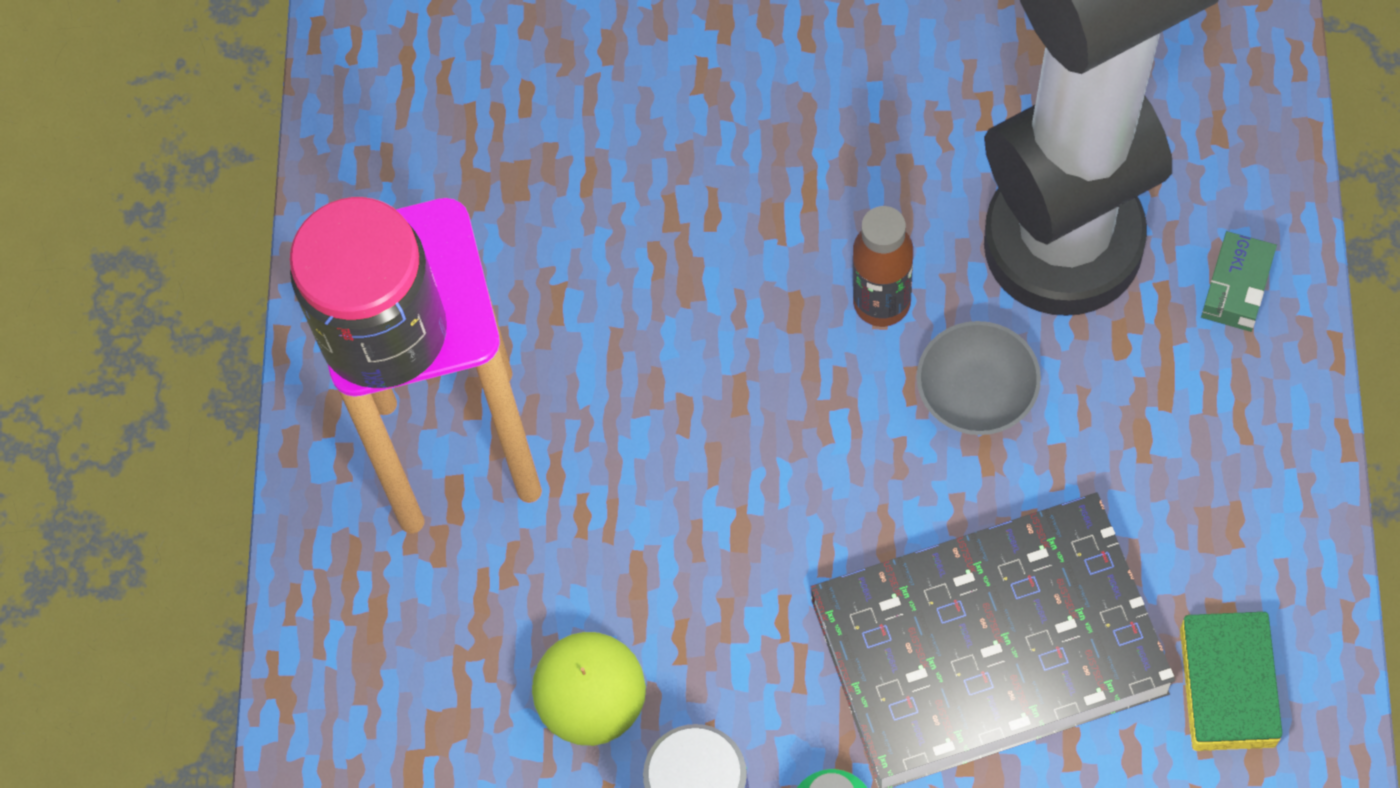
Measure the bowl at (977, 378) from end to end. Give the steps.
Real span ≈ 8.7 cm
Edge pixels: (917, 378), (1040, 378)
Span in the image = 1040 - 917 = 123 px
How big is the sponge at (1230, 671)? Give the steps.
Real span ≈ 9.3 cm
Edge pixels: (1224, 613), (1238, 748)
Span in the image = √((1238 - 1224)² + (748 - 613)²) = 136 px
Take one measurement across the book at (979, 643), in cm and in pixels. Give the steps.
Real span ≈ 21.2 cm
Edge pixels: (843, 689), (1137, 591)
Span in the image = √((1137 - 843)² + (689 - 591)²) = 310 px
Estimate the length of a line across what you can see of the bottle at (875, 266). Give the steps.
Real span ≈ 4.1 cm
Edge pixels: (853, 266), (912, 266)
Span in the image = 912 - 853 = 59 px
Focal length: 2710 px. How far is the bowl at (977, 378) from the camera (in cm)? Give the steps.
Distance from the camera = focal length · real span / span in the image = 2710 · 8.7 / 123 = 191.7 cm
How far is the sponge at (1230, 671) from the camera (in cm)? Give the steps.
Distance from the camera = focal length · real span / span in the image = 2710 · 9.3 / 136 = 185.3 cm
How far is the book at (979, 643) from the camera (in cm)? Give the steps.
Distance from the camera = focal length · real span / span in the image = 2710 · 21.2 / 310 = 185.3 cm
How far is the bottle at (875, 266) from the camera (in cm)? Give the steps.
Distance from the camera = focal length · real span / span in the image = 2710 · 4.1 / 59 = 188.3 cm
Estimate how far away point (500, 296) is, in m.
1.991
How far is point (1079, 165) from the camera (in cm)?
179.1
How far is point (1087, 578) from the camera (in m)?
1.848
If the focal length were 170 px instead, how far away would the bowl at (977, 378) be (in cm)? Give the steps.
Distance from the camera = focal length · real span / span in the image = 170 · 8.7 / 123 = 12.0 cm
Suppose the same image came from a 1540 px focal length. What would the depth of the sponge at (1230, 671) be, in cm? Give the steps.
Distance from the camera = focal length · real span / span in the image = 1540 · 9.3 / 136 = 105.3 cm
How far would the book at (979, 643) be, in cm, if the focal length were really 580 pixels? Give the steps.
Distance from the camera = focal length · real span / span in the image = 580 · 21.2 / 310 = 39.7 cm
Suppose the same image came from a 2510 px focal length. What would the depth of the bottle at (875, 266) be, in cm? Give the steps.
Distance from the camera = focal length · real span / span in the image = 2510 · 4.1 / 59 = 174.4 cm
